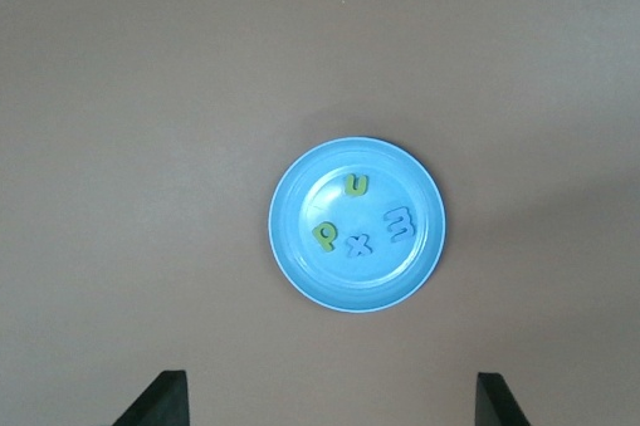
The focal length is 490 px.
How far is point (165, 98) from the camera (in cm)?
57.2
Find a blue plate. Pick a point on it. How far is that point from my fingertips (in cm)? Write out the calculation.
Where the fingertips would meet: at (331, 400), depth ≈ 16.4 cm
Blue plate: at (356, 211), depth ≈ 57.0 cm
Ahead = object depth - fingertip depth = 57.0 - 16.4 = 40.6 cm
Right of the fingertips ≈ 0.3 cm
Down from the fingertips ≈ -6.8 cm
Distance = √(ahead² + right² + down²) = √(40.6² + 0.3² + (-6.8)²) = 41.2 cm
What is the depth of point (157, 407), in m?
0.129
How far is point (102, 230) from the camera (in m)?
0.594
